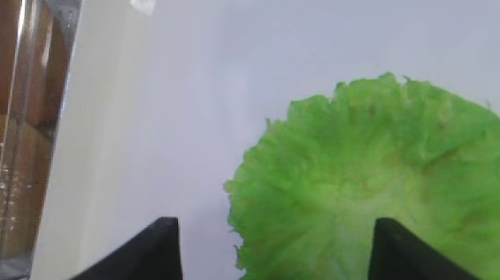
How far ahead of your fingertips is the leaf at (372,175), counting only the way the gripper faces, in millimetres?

about 44 mm

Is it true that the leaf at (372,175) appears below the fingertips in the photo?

no

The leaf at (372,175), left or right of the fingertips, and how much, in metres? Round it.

0.04 m to the right

